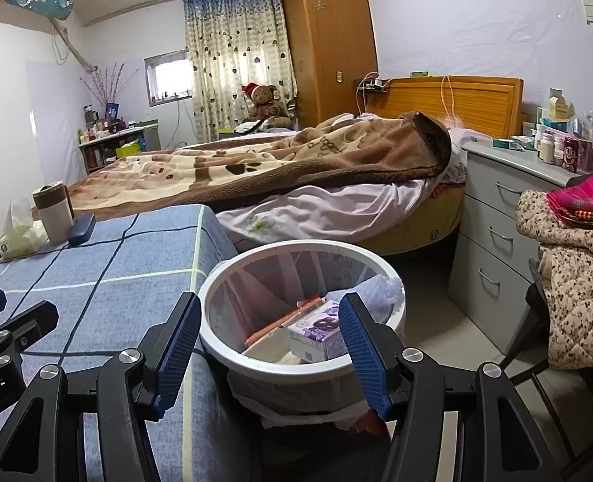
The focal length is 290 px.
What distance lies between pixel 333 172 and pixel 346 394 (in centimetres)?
66.3

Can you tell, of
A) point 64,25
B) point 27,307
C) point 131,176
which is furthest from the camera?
point 64,25

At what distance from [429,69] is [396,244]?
124.1cm

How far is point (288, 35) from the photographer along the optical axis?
2.254m

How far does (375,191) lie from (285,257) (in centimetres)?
46.2

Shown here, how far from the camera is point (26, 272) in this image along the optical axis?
0.385m

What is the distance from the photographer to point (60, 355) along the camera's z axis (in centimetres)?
22.7

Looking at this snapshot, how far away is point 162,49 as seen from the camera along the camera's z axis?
2.148 metres

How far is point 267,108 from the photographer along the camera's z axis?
2511 mm

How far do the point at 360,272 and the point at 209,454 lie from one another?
0.957 feet

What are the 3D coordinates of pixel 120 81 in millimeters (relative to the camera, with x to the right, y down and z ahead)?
(-1721, -1596, 2176)

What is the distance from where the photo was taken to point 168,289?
343 mm

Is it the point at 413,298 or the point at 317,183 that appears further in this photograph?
the point at 413,298

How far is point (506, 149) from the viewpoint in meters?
0.666

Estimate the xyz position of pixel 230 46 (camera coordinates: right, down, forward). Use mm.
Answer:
(-590, -1861, 2263)

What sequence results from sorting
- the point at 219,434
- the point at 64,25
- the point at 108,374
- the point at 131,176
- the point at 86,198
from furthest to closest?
the point at 64,25, the point at 131,176, the point at 86,198, the point at 219,434, the point at 108,374

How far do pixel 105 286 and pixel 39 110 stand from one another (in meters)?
2.184

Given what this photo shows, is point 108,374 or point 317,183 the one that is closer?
point 108,374

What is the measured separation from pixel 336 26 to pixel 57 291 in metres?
2.326

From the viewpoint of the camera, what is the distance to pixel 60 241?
497 mm

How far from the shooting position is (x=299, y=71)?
225.5 cm

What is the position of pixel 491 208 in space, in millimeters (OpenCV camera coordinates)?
(577, -86, 705)

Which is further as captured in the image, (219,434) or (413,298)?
(413,298)
